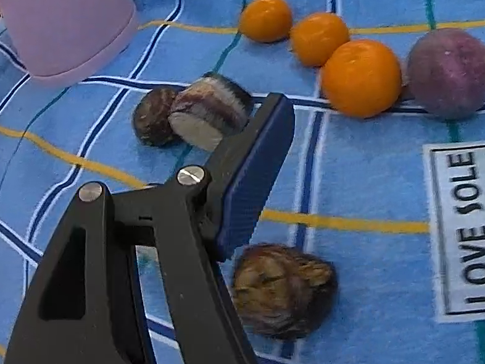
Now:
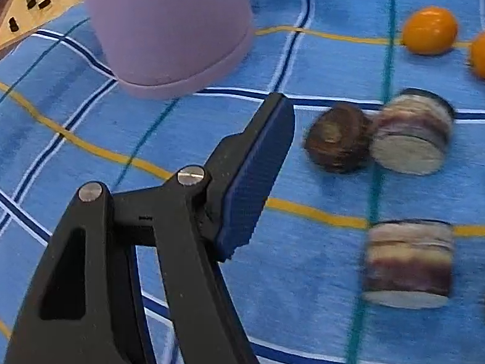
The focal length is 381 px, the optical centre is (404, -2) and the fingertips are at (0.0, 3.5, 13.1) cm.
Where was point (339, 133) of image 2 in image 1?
[149, 111]
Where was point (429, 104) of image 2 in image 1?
[215, 86]
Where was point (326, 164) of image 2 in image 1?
[142, 138]
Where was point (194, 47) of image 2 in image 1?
[76, 41]
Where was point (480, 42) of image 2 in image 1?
[300, 28]
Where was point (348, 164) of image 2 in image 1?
[156, 138]
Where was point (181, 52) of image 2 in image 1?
[66, 46]
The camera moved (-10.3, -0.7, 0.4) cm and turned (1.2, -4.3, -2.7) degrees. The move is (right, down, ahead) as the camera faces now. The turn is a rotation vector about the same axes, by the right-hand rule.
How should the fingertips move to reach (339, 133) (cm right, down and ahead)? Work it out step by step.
Same point in image 1: (149, 111)
Lens distortion: too large to triangulate
Depth ≈ 18.5 cm
Right of the camera ≈ -3.4 cm
Down from the camera ≈ 6.9 cm
Offset = (right, down, depth) - fingertips = (-3.4, 6.9, 18.5) - (0.0, 3.5, 13.1) = (-3.4, 3.4, 5.4) cm
If I closed now, would that point be between the fingertips? no
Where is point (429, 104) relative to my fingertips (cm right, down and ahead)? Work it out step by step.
Same point in image 1: (215, 86)
Lens distortion: too large to triangulate
Depth ≈ 18.9 cm
Right of the camera ≈ 1.3 cm
Down from the camera ≈ 5.4 cm
Offset = (right, down, depth) - fingertips = (1.3, 5.4, 18.9) - (0.0, 3.5, 13.1) = (1.3, 1.9, 5.8) cm
If I closed now, would that point be between the fingertips? no
